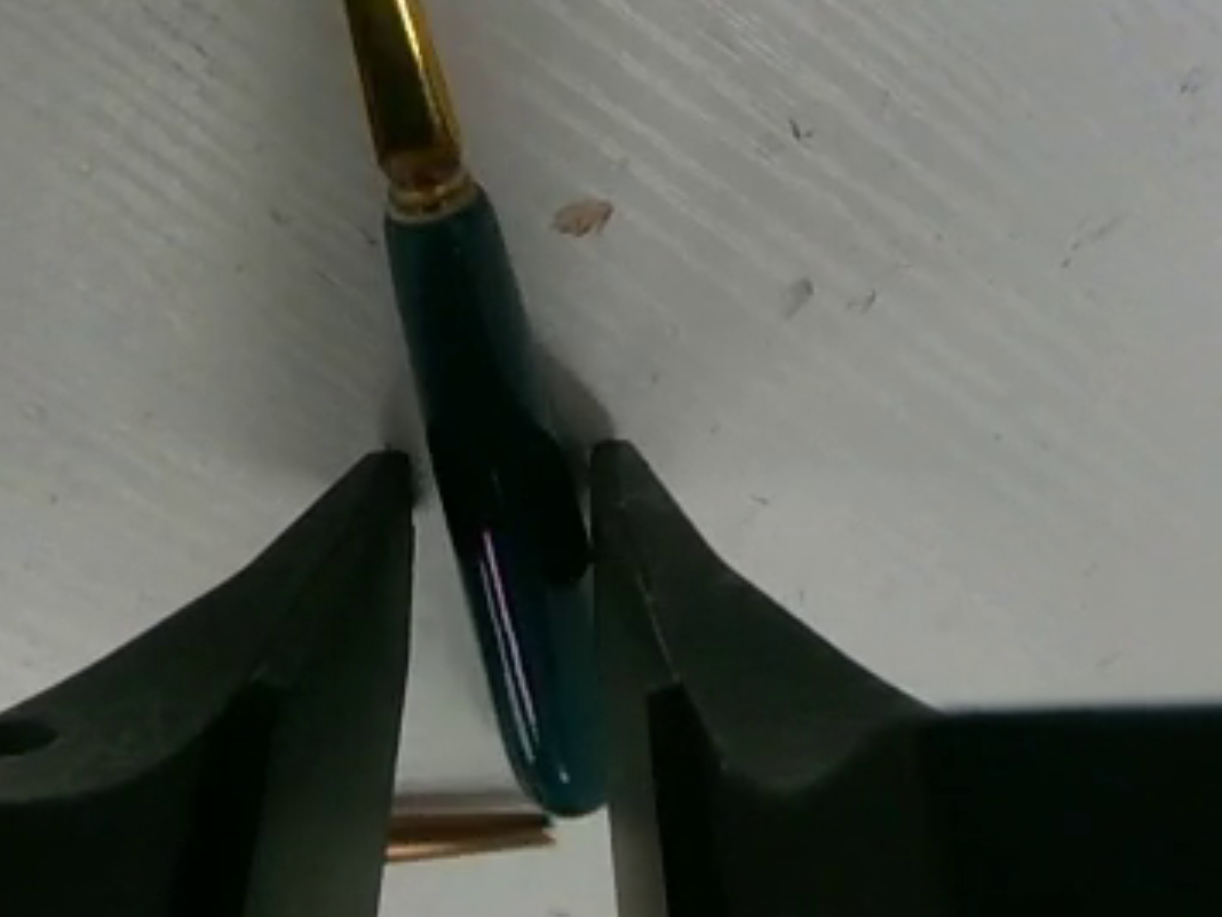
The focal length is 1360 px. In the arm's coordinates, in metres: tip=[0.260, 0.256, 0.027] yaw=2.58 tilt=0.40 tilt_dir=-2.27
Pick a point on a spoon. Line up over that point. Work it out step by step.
Spoon: at (468, 348)
Where the gripper would land: (501, 474)
Gap right in the image ~ -0.003 m
Gap up in the image ~ 0.018 m
Image right, in the arm's axes = (cos(yaw), sin(yaw)) = (cos(2.58), sin(2.58)) = (-0.846, 0.533)
Image up, in the arm's axes = (-sin(yaw), cos(yaw)) = (-0.533, -0.846)
Move = gap right * image right + gap up * image up = -0.003 * (-0.846, 0.533) + 0.018 * (-0.533, -0.846) = (-0.007, -0.017) m
Goal = tip + move = (0.260, 0.256) + (-0.007, -0.017) = (0.253, 0.239) m
Length of the move = sqrt((-0.007)**2 + (-0.017)**2) = 0.018 m
Lined up before moving (within 0.02 m)? 0.018 < 0.02, so yes
